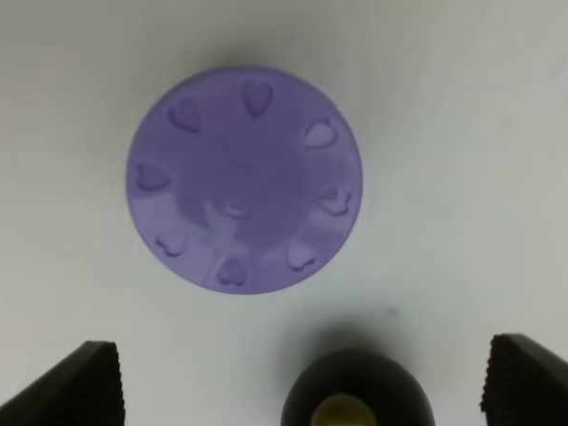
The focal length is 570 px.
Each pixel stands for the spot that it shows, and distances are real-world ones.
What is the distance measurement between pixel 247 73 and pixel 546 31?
0.399 feet

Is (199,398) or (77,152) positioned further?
(199,398)

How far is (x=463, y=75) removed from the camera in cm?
21.8

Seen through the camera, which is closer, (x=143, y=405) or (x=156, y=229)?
(x=156, y=229)

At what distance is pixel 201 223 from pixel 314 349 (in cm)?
10.3

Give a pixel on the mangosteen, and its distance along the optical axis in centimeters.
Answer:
[358, 405], 20.3 centimeters

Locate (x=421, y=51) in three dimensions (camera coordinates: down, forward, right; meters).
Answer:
(-0.061, 0.216, 0.051)

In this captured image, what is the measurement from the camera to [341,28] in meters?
0.214

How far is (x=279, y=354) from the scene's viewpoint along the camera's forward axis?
0.828 ft

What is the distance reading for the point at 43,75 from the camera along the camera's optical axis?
21.9 cm

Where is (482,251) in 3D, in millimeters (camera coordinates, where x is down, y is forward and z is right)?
(16, 238, 82)

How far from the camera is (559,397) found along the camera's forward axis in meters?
0.093

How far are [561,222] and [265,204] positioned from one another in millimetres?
134

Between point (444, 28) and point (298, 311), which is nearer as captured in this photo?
point (444, 28)

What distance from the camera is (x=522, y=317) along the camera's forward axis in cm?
24.7

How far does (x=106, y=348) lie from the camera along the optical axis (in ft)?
0.374

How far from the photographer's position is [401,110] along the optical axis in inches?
8.74

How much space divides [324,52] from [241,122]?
6.7 cm
